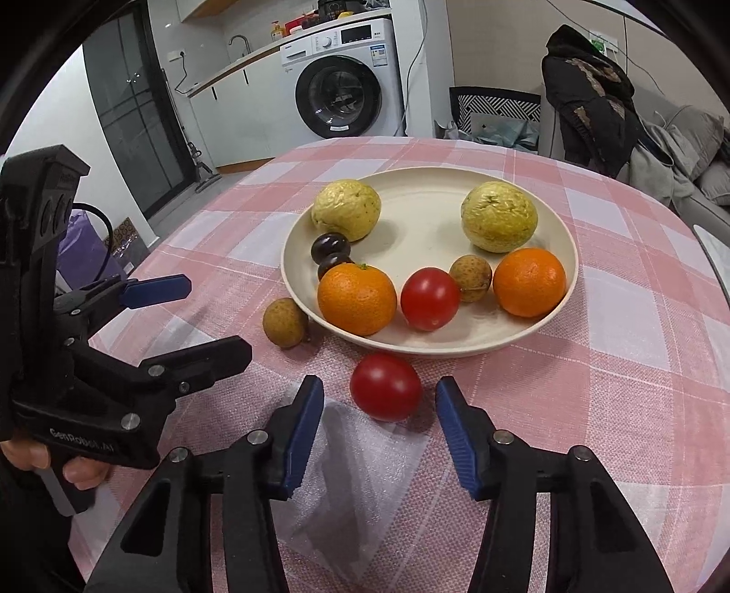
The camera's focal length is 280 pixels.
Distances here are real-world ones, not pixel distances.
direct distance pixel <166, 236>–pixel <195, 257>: 68.6 inches.
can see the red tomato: Yep.
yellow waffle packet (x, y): No yellow waffle packet in this image.
